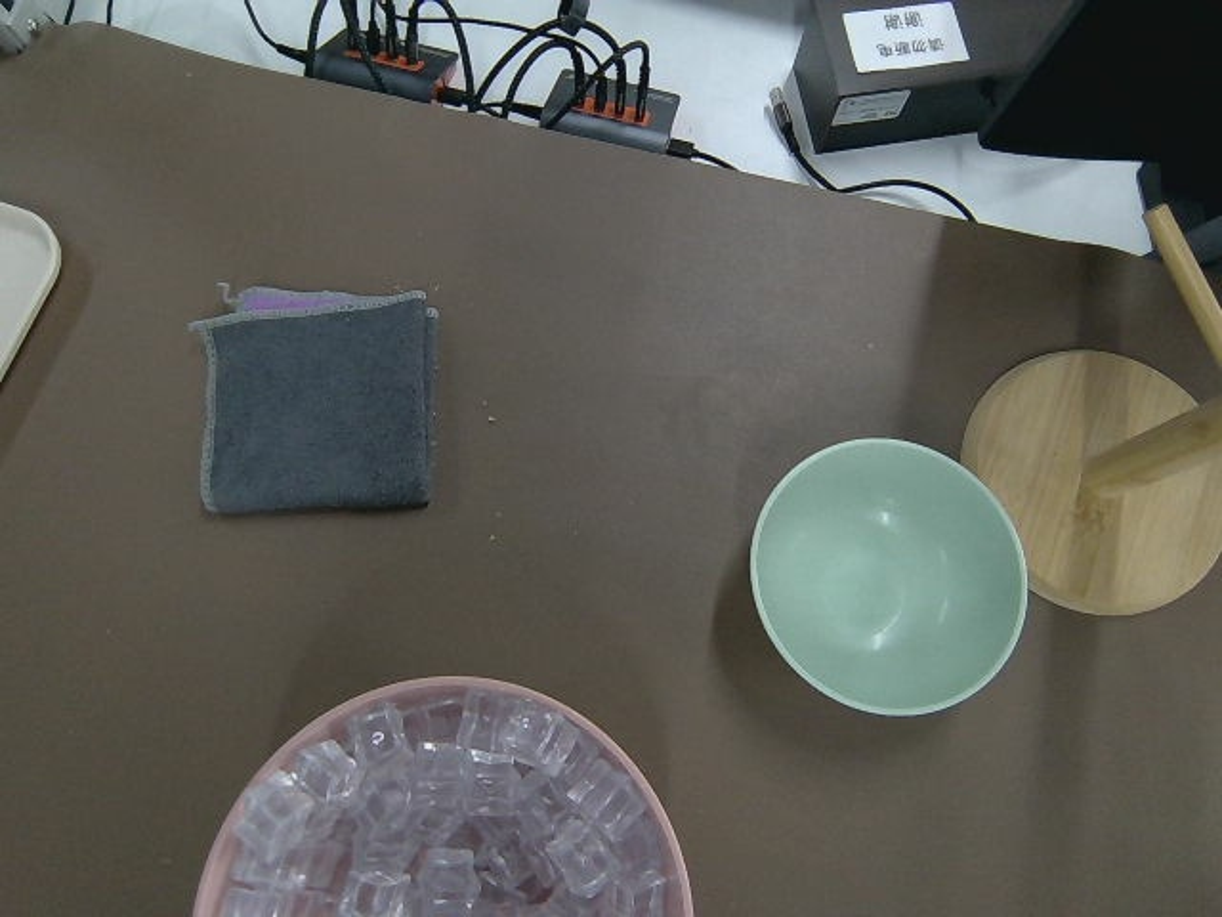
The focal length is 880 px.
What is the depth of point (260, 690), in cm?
46.3
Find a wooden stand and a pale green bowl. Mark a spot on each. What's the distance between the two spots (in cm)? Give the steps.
Wooden stand: pixel (1096, 453), depth: about 49.1 cm
Pale green bowl: pixel (888, 568), depth: about 47.5 cm
Gap in the image plane: about 13.6 cm
Depth gap = 49.1 - 47.5 = 1.6 cm
Distance = sqrt(gap in the image plane^2 + depth gap^2) = sqrt(13.6^2 + 1.6^2) = 13.7 cm
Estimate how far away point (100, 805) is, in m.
0.448
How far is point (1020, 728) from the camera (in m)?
0.464
